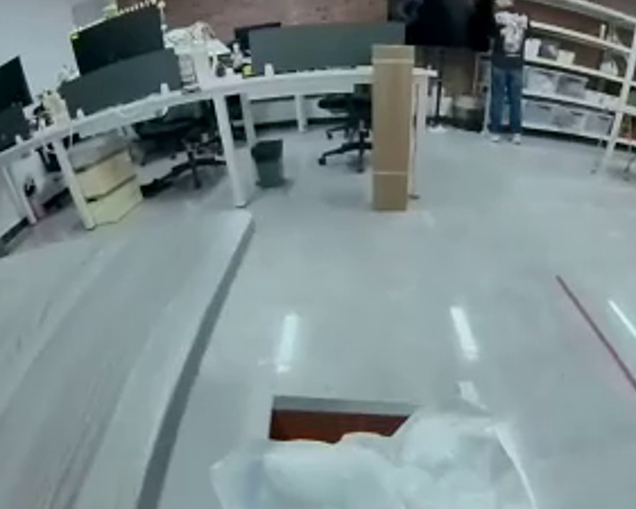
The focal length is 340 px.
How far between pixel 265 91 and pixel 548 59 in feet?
11.496

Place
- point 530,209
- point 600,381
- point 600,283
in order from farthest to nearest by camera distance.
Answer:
point 530,209, point 600,283, point 600,381

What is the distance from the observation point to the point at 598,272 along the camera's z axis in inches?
51.92

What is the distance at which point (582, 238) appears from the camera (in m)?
1.601

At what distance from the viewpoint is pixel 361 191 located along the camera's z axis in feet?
7.616

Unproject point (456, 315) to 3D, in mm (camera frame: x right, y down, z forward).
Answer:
(505, 212, 1164)

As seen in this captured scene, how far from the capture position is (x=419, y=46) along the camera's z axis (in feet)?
12.674

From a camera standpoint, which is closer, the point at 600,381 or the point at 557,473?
the point at 557,473

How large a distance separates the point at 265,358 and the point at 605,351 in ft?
3.987

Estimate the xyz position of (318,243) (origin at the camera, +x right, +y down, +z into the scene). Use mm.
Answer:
(-1, -57, 1737)

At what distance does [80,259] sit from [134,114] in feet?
3.033

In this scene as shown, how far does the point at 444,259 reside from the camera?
1500mm

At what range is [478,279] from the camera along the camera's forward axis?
1343 millimetres

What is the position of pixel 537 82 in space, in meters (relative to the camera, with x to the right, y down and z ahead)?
(2.471, -2.226, 3.529)

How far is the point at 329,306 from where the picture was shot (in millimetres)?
1289

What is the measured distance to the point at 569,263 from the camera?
4.580ft

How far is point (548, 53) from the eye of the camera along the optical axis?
333.2 cm

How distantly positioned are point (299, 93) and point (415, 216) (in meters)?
0.950

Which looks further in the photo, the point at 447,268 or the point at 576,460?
the point at 447,268

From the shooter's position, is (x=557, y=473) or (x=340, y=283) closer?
(x=557, y=473)

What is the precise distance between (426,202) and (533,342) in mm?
1252

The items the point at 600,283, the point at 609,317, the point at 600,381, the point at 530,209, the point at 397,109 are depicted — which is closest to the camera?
the point at 600,381

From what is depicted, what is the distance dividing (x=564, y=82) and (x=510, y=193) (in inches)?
104.60
